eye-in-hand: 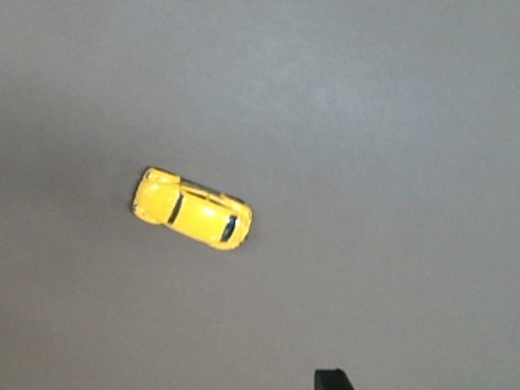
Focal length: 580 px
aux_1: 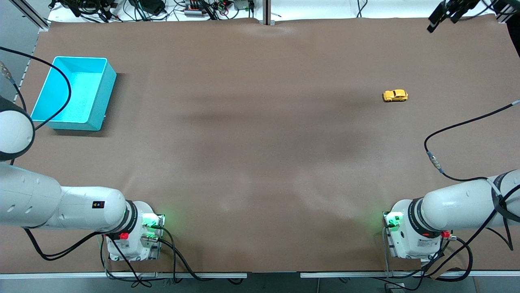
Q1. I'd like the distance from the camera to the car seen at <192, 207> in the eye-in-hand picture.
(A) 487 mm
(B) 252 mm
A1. A

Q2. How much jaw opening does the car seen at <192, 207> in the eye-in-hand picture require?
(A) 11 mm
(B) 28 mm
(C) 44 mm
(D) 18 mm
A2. C

